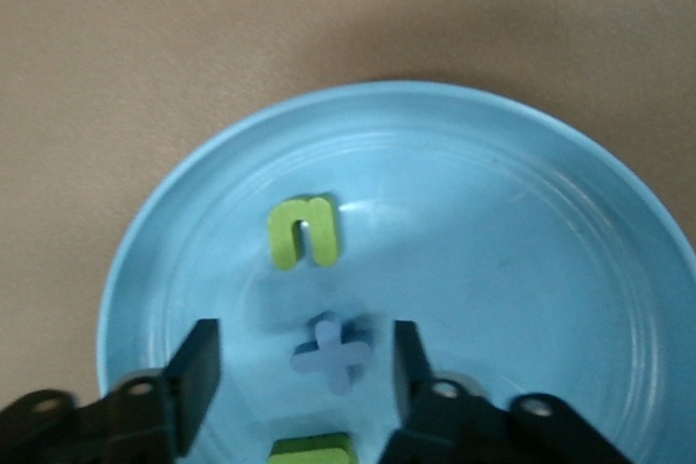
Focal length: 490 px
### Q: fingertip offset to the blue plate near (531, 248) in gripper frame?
right 7.7 cm, up 3.8 cm, forward 0.4 cm

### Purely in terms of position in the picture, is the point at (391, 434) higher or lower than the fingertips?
lower

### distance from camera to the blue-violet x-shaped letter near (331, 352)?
17.4 cm

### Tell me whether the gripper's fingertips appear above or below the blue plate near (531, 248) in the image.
below

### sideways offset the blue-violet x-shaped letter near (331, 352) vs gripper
right 0.9 cm

